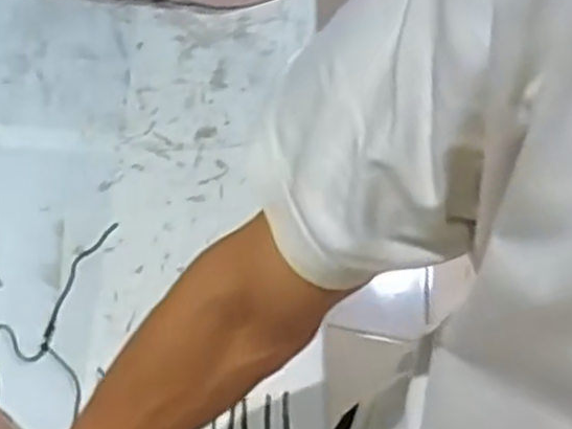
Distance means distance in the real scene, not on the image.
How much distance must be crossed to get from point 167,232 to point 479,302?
0.460 metres

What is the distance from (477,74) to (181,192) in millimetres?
539

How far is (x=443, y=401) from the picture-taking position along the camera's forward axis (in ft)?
1.460

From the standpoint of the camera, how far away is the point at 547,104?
26.6 centimetres

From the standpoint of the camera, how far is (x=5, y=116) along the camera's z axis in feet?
2.598

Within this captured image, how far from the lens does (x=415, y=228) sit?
34.2 centimetres

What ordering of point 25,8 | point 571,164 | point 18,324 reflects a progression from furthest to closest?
point 25,8 > point 18,324 > point 571,164

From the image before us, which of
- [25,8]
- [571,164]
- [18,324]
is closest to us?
[571,164]

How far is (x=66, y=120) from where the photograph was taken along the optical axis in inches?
31.54

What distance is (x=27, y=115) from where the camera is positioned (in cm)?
79.7

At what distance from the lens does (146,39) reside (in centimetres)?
87.4

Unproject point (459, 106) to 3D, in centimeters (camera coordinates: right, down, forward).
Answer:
(5.9, -4.0, 28.8)

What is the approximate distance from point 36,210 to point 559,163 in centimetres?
58.6

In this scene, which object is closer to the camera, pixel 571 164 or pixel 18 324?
pixel 571 164

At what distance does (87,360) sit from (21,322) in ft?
0.242

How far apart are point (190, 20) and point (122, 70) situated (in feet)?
0.382

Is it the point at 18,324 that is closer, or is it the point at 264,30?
the point at 18,324

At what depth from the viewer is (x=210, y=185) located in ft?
2.598

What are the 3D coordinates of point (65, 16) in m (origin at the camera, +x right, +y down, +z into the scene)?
(-0.274, -0.249, 0.878)

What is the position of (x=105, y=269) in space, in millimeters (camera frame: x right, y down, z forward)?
(-181, 56, 725)

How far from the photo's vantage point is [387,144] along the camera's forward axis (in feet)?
1.031

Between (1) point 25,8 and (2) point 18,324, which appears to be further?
(1) point 25,8

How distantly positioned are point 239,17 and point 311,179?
0.610m
